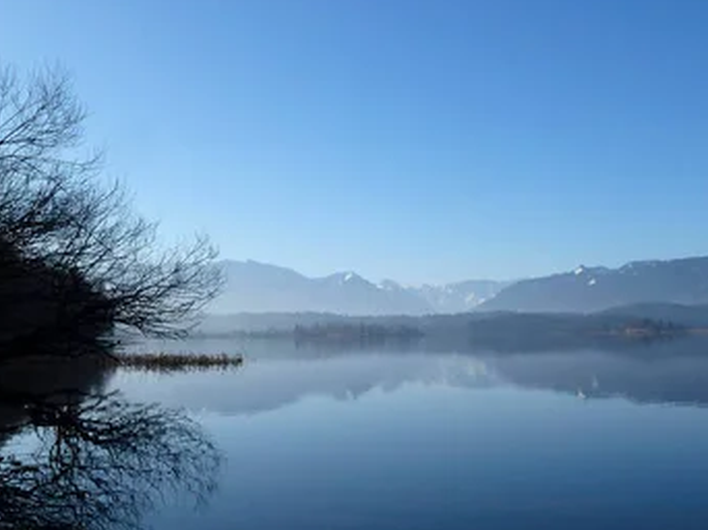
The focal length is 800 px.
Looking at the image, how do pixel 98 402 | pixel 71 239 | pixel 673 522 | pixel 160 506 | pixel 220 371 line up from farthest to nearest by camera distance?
pixel 220 371 > pixel 98 402 > pixel 71 239 > pixel 160 506 > pixel 673 522

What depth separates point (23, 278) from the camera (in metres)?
27.5

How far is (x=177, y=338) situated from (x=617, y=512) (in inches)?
793

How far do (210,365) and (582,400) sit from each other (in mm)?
47353

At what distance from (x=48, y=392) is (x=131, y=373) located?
79.3 ft

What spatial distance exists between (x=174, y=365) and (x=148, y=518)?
205 ft

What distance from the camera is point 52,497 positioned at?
17495mm

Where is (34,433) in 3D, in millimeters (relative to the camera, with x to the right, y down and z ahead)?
(-10684, 5646, 27592)

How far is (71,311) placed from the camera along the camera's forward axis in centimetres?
3065

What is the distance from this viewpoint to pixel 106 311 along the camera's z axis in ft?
99.4

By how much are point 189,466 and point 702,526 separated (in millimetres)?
13145

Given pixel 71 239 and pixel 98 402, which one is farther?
pixel 98 402

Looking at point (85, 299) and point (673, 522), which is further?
point (85, 299)

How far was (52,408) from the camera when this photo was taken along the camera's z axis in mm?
33908

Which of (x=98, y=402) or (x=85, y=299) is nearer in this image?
(x=85, y=299)

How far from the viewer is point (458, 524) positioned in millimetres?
15100

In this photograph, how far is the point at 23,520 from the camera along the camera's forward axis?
1533 centimetres

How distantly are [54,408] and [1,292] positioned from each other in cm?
885

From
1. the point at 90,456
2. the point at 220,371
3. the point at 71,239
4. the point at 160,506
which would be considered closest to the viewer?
the point at 160,506

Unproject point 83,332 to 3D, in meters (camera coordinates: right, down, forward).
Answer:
(-11.22, 2.80, 34.15)

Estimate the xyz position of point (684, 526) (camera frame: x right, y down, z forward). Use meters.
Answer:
(5.98, 4.74, 14.35)

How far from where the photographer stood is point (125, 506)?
56.3 feet

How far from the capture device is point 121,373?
67.9 meters
